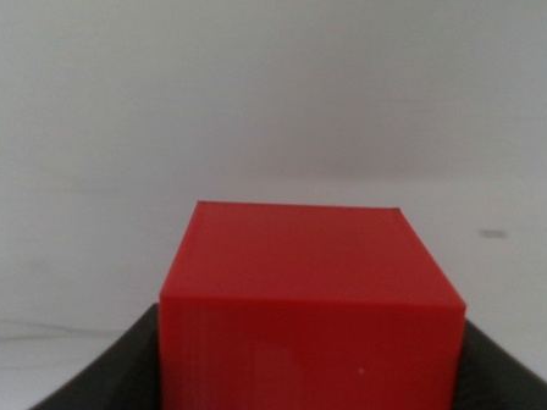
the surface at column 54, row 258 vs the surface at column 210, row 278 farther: The surface at column 54, row 258
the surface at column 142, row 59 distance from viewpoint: 7.1 in
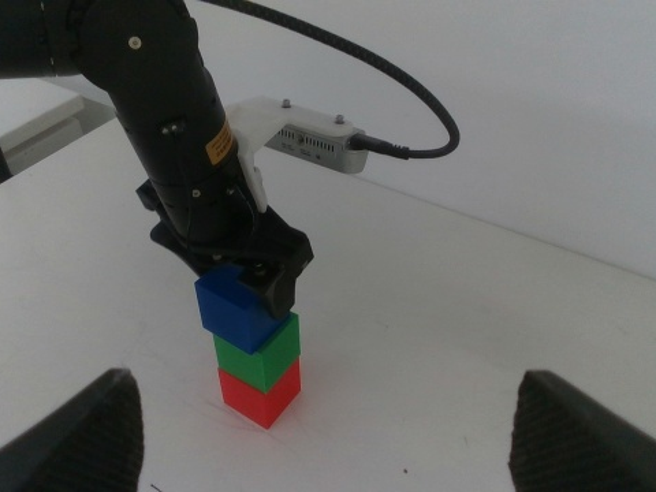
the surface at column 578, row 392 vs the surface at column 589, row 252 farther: The surface at column 589, row 252
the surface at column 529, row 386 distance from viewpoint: 4.5 in
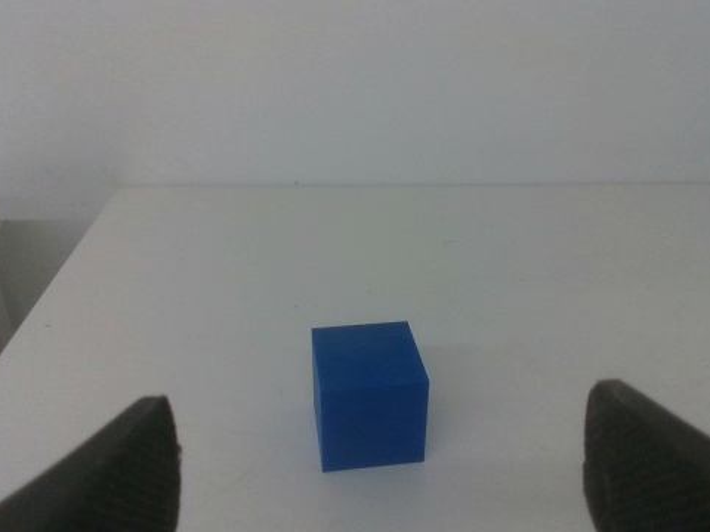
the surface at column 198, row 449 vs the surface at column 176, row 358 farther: The surface at column 176, row 358
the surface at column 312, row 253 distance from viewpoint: 20.9 in
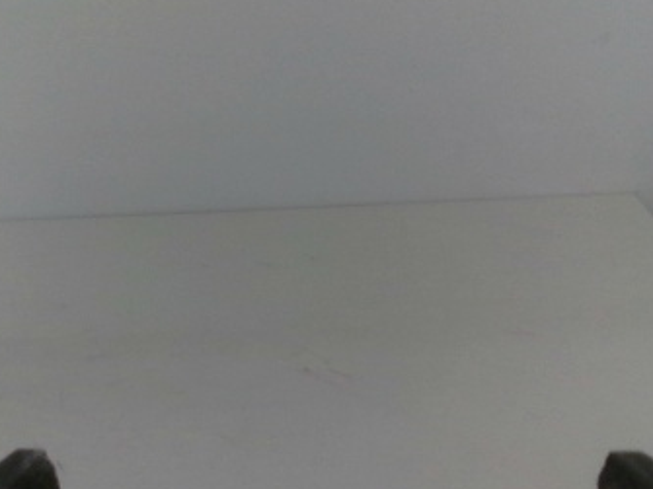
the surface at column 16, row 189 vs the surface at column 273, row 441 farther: The surface at column 16, row 189
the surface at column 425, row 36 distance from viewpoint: 23.9 in
